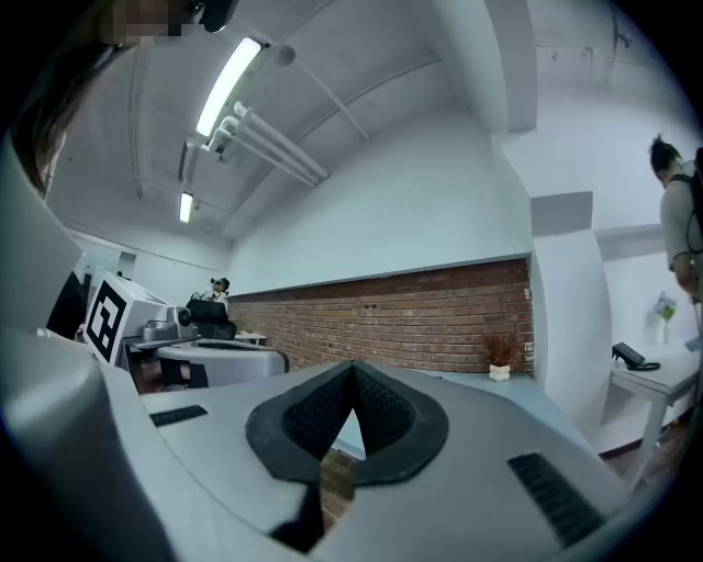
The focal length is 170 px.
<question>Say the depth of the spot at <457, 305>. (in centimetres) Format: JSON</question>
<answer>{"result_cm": 94.6}</answer>
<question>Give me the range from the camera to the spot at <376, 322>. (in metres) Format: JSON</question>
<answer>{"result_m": 1.261}</answer>
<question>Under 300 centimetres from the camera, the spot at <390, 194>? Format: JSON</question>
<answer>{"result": true}</answer>
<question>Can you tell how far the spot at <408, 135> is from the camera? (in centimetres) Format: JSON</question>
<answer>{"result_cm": 127.6}</answer>
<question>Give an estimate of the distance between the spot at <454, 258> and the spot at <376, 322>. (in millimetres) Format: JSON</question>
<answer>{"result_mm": 722}</answer>
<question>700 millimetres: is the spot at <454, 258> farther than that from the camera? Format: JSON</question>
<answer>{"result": true}</answer>
